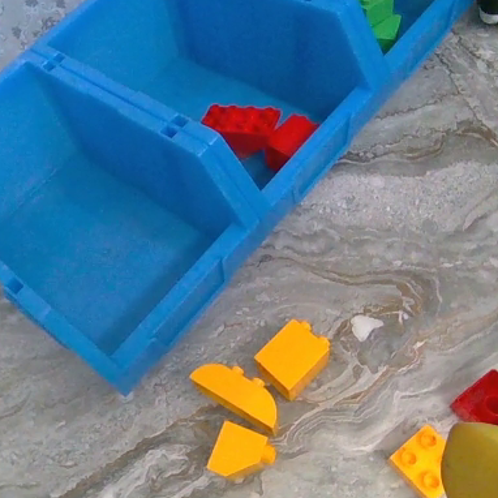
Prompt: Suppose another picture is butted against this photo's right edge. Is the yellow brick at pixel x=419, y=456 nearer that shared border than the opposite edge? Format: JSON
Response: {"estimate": "yes"}

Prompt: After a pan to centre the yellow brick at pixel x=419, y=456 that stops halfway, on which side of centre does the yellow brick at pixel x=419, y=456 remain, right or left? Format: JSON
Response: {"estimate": "right"}

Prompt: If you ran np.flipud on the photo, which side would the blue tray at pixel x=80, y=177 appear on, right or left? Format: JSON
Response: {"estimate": "left"}

